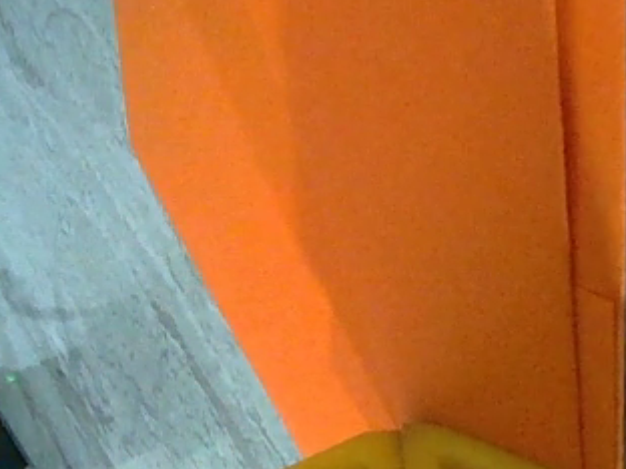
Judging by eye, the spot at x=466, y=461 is 8.2 centimetres from the camera.
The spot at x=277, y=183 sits 10.0 centimetres from the camera.
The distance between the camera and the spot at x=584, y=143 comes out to 6.2 centimetres.
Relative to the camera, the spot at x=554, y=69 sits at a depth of 6.0 centimetres.
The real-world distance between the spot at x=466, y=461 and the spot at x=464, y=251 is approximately 2.3 centimetres.
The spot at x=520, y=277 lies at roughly 7.1 centimetres from the camera.
